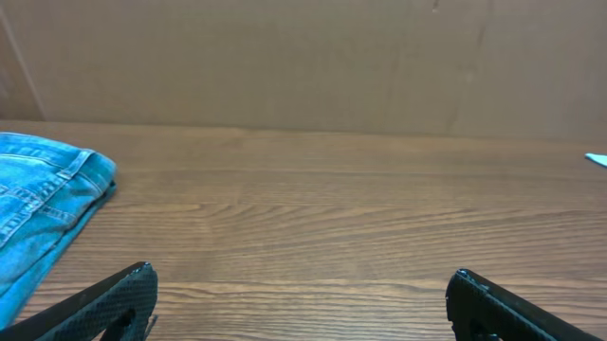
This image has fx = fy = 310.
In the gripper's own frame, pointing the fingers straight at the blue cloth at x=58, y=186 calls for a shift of 25.5 centimetres to the left and 8.1 centimetres down.
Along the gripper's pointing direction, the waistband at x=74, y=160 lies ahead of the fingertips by 24.3 centimetres.
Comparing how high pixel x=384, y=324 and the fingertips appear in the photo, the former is lower.
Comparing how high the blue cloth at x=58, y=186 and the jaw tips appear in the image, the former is higher.
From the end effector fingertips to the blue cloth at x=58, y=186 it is 33.7 centimetres.
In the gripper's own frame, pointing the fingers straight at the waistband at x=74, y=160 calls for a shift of 26.0 centimetres to the left and 6.9 centimetres down.
